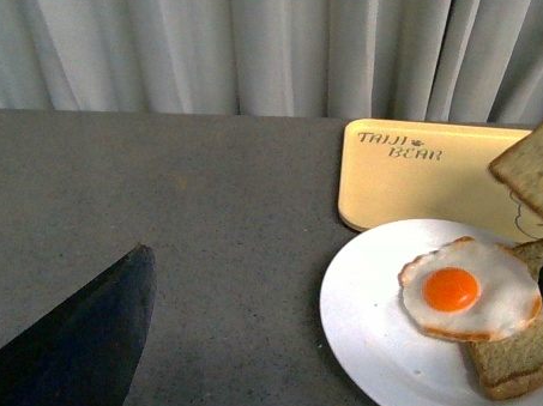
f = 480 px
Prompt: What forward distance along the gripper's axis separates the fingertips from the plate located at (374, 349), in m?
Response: 0.157 m

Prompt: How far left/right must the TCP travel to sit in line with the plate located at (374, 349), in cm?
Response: 4.5 cm right

